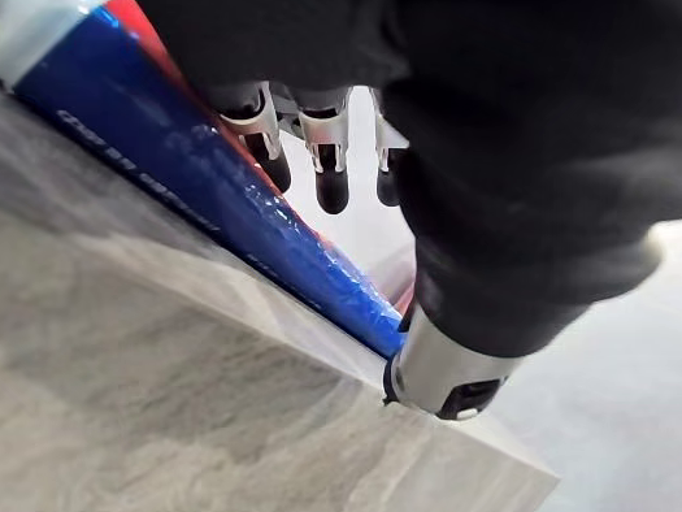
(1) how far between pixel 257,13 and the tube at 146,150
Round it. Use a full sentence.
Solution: As the crow flies, pixel 257,13 to the tube at 146,150 is 4 centimeters.
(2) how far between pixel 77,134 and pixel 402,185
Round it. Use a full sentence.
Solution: As the crow flies, pixel 77,134 to pixel 402,185 is 6 centimeters.
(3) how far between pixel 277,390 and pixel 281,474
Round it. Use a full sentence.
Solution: As the crow flies, pixel 277,390 to pixel 281,474 is 3 centimeters.
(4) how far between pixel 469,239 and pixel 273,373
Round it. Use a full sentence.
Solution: As the crow flies, pixel 469,239 to pixel 273,373 is 5 centimeters.
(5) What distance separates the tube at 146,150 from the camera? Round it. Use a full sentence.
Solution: From the viewpoint of this photo, the tube at 146,150 is 9 centimeters away.
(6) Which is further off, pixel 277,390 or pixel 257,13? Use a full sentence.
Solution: Of pixel 277,390 and pixel 257,13, the one sitting further away is pixel 277,390.
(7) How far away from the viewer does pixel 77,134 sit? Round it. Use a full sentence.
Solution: Pixel 77,134 sits 8 centimeters from the camera.
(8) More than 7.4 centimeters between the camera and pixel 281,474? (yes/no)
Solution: yes
